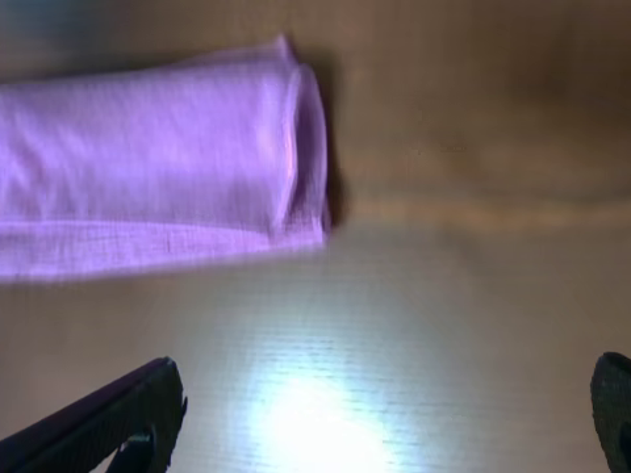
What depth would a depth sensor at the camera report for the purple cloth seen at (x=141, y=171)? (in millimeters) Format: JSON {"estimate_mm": 219}
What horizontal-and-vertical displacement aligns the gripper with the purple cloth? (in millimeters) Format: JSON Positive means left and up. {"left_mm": 123, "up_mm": 10}
